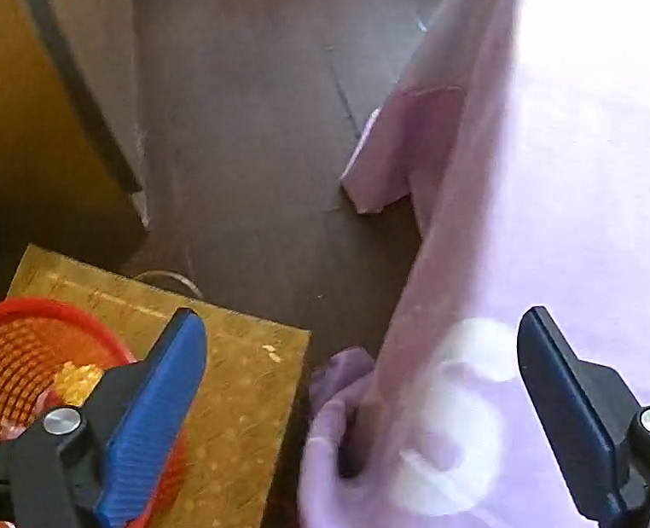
[request] From this vantage point, how far off is the lilac tablecloth seen at (x=635, y=147)? Use cm. A rough figure will do. Leave out the unit.
[reply] 22
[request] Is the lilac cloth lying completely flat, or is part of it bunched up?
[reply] Partly bunched up, at its edge
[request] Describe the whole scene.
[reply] A large lilac cloth with a white design covers the right side and hangs down in folds over a dark floor. At the lower left, a red basket with some yellow and pinkish items in it sits on a gold-patterned surface. Two gripper fingers, one with a blue ribbed pad showing, reach in from the left and right edges.
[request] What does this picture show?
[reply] A gripper's view looking down at a lilac cloth on the right and a red basket on a gold-patterned surface on the left, with a dark floor between them.
[request] Now find how far the gold-patterned mat seen at (x=226, y=462) is from the lilac tablecloth seen at (x=635, y=147). Use cm. A rough figure will do. Leave out the unit.
[reply] 43
[request] Let me know the depth of the gold-patterned mat seen at (x=226, y=462). Use cm. A rough figure will do. Leave out the unit.
[reply] 47
[request] Depth of the surface at (x=164, y=130) from the viewer? Use cm. A rough figure will do. Leave out the unit.
[reply] 81
